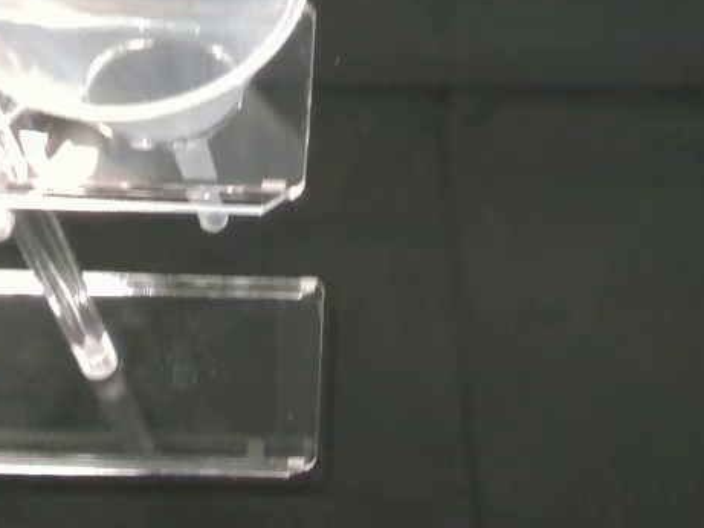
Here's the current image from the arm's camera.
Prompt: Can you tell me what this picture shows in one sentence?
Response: A clear plastic stand on a dark surface holds a translucent round-rimmed vessel, with a clear, round-ended tube angled down beside it.

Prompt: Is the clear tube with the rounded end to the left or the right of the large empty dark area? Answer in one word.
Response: Left

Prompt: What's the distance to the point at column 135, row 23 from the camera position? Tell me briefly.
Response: Approximately 25.9 cm.

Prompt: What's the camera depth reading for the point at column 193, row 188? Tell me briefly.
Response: Around 25.0 cm.

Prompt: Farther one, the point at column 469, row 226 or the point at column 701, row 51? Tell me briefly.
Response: The point at column 701, row 51 is further away.

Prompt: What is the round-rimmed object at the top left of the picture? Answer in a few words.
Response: a translucent plastic cup or funnel

